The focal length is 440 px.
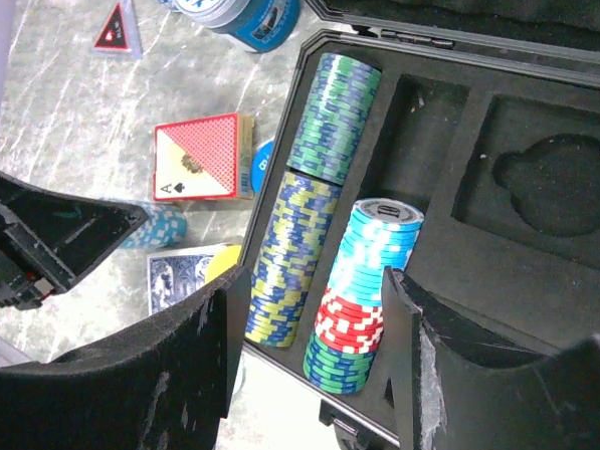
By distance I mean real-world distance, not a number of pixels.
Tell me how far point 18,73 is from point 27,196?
1.143 ft

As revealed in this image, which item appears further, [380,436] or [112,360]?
[380,436]

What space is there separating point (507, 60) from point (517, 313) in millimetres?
124

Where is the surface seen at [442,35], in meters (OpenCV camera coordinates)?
(0.074, -0.098, 0.219)

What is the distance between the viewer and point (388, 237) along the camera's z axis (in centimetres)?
22.3

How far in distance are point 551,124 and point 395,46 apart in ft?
0.303

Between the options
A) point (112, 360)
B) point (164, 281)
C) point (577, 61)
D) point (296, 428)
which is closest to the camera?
point (112, 360)

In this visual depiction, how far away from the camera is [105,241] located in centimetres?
31.1

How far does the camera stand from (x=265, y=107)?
34.9 centimetres

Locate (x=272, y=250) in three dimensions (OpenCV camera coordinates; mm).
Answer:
(-15, 15, 259)

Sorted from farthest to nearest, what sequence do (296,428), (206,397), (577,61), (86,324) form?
1. (86,324)
2. (296,428)
3. (577,61)
4. (206,397)

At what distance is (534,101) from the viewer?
202 mm

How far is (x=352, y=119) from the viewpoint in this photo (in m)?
0.242

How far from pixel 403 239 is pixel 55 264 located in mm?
212

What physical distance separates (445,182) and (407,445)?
0.154 meters

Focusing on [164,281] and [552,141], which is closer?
[552,141]

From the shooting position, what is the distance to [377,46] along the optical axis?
0.244 m

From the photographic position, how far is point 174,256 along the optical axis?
1.216 feet

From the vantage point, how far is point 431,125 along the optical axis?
0.815 feet

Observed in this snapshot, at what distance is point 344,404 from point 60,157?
0.415 meters

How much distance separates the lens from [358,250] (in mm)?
230

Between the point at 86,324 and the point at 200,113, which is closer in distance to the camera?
the point at 200,113

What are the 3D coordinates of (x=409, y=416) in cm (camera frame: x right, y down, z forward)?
(2.4, 4.2, 9.3)
